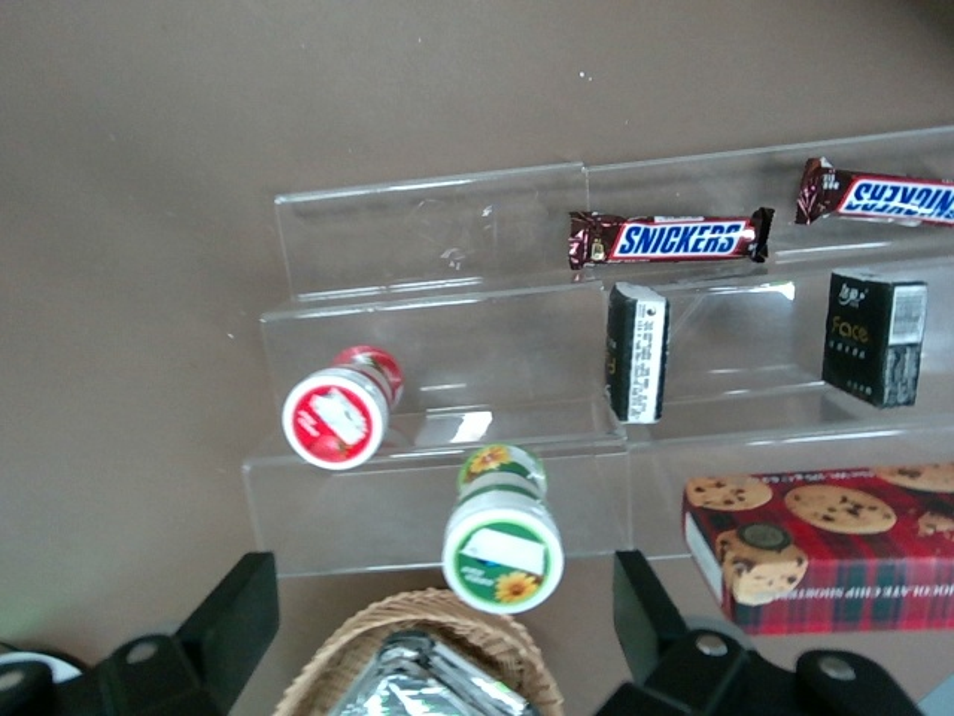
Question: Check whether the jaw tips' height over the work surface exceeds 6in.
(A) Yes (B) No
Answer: A

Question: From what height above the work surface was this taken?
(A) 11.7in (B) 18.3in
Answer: B

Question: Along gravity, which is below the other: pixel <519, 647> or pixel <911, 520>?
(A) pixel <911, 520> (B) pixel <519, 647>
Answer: B

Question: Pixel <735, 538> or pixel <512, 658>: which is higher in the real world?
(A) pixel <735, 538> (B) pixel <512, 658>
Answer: A

